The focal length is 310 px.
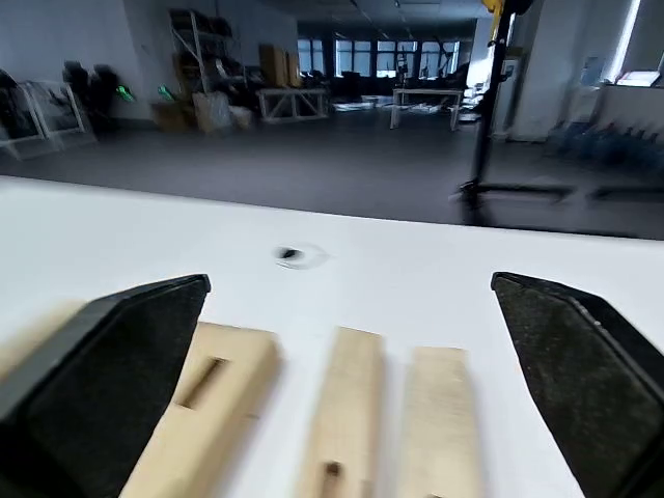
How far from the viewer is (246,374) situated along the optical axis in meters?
0.195

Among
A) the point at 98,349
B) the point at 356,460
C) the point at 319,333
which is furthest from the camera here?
the point at 319,333

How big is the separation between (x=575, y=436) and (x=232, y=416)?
0.164m

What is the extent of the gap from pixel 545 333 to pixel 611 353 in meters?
0.017

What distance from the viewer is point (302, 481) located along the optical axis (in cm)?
14.7

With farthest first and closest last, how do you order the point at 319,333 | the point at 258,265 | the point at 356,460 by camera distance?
the point at 258,265 > the point at 319,333 > the point at 356,460

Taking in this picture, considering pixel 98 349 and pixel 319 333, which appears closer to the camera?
pixel 98 349

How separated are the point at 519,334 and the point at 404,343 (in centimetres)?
17.0

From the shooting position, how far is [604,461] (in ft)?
0.184

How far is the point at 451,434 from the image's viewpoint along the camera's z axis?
163 millimetres

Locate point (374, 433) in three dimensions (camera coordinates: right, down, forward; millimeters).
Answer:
(18, 91, 170)

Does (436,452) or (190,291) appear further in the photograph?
(436,452)

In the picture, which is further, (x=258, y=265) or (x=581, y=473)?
(x=258, y=265)

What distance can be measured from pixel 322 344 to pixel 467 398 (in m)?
0.111

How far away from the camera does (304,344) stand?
24.9 cm

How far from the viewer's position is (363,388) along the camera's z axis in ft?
0.614

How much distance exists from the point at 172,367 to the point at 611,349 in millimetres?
92

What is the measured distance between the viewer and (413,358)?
20.7 centimetres

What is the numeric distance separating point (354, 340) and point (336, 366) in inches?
0.99

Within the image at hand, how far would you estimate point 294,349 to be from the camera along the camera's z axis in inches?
9.66

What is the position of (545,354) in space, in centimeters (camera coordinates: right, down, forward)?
(4.7, 2.0, 7.2)

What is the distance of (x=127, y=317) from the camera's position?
0.063 meters

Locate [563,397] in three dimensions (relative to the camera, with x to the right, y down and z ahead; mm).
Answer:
(47, 28, 66)
